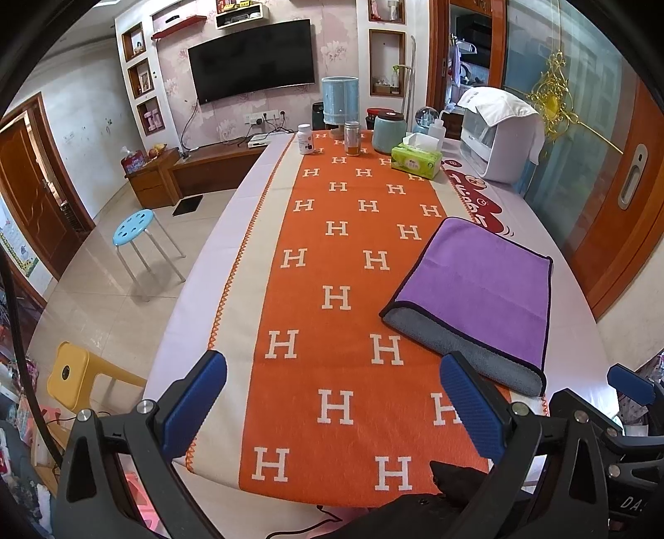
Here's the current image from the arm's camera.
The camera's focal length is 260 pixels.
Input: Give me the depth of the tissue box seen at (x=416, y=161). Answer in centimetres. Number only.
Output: 62.3
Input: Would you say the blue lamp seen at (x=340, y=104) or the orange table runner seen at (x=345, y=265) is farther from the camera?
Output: blue lamp
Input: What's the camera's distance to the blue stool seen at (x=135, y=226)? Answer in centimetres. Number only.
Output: 110.6
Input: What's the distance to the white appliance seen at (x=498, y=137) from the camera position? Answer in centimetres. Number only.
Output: 52.3
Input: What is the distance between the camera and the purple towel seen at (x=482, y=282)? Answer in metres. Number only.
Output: 0.401
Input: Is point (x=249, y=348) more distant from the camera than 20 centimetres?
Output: Yes.
